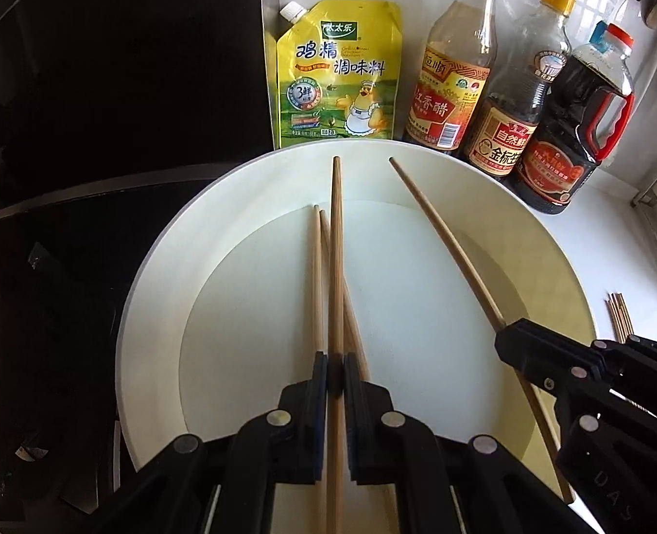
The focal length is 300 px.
What's the range from the camera to the chopstick located at (336, 272), in millimetres? -> 147 mm
what depth is pixel (215, 167) at
Measure in millimetres. -> 287 mm
What's the camera's distance to the plate located at (549, 252), in millimetres? -> 172 mm
what depth is the yellow pouch located at (336, 82) at
Measure in millimetres. -> 262 mm
Need to know the nearer one: pixel (134, 434) or pixel (451, 421). -> pixel (134, 434)
I need to know which of pixel (362, 390) and pixel (165, 291) is farther from the camera. -> pixel (165, 291)
camera to pixel (406, 410) distance pls
Measure in millimetres. -> 165 mm
